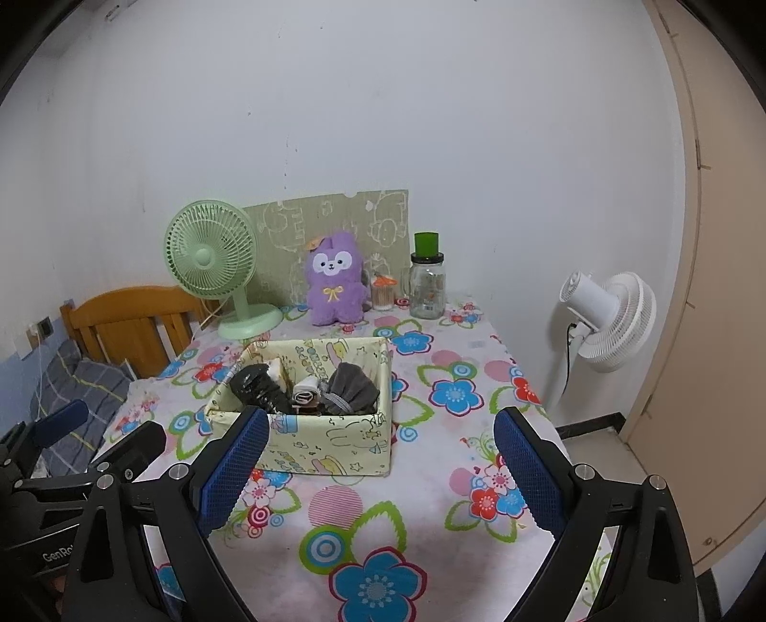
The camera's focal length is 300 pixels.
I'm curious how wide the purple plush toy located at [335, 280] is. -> Probably around 12.5 centimeters.
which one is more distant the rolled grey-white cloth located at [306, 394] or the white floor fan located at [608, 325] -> The white floor fan sits farther back.
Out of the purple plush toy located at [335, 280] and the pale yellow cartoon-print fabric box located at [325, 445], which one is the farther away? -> Farther: the purple plush toy
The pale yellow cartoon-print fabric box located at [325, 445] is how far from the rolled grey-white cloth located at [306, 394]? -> Just about 6.9 centimeters.
